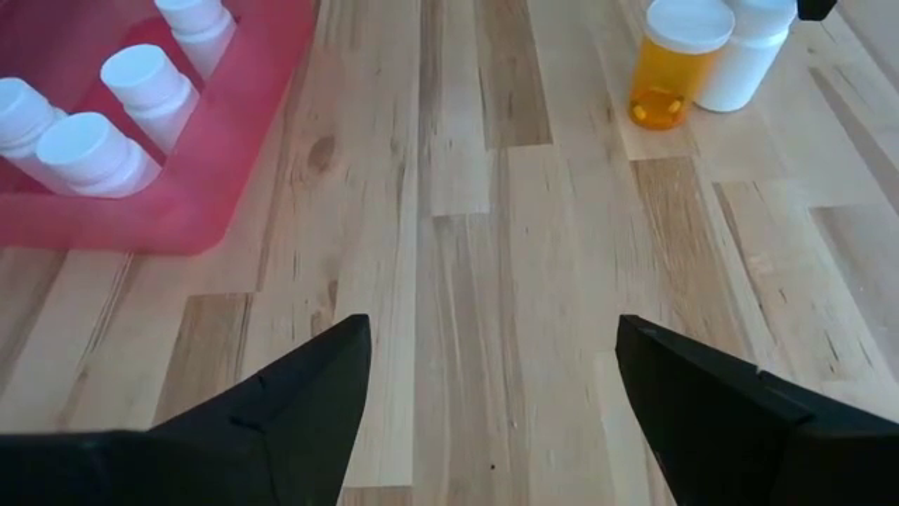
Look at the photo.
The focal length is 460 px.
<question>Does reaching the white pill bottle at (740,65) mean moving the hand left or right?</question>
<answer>right</answer>
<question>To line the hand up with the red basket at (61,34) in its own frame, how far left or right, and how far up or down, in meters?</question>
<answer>left by 0.319 m / up by 0.093 m</answer>
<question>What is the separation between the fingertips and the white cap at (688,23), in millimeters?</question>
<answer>228 mm</answer>
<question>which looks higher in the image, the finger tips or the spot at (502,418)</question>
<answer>the finger tips</answer>
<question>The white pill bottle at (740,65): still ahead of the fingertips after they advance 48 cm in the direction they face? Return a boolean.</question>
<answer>false</answer>
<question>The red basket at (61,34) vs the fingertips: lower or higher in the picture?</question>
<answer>higher</answer>
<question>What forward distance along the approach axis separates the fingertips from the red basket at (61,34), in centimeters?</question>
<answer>29.4 cm</answer>
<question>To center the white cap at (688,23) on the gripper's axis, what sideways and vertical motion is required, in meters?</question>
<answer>right by 0.115 m / up by 0.087 m</answer>
